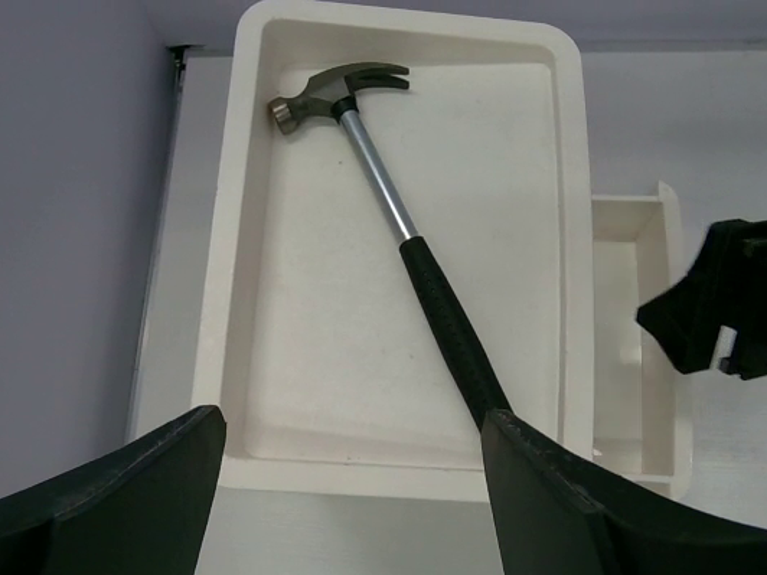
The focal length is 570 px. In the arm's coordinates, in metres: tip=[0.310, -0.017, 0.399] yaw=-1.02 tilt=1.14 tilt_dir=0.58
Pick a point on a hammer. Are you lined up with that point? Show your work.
Hammer: pixel (327, 97)
Where the gripper would land if it went straight down: (379, 458)
Offset right in the picture ≈ -0.028 m
Offset up in the picture ≈ 0.200 m
Picture right, in the arm's axes = (cos(yaw), sin(yaw)) = (cos(-1.02), sin(-1.02)) = (0.523, -0.852)
Picture up, in the arm's axes = (-sin(yaw), cos(yaw)) = (0.852, 0.523)
Move = offset right * picture right + offset up * picture up = -0.028 * (0.523, -0.852) + 0.200 * (0.852, 0.523) = (0.156, 0.128) m
Goal = tip + move = (0.310, -0.017) + (0.156, 0.128) = (0.466, 0.111) m
Distance to move = sqrt(0.156^2 + 0.128^2) = 0.202 m
Lined up (within 0.02 m)? 0.202 >= 0.02, so no
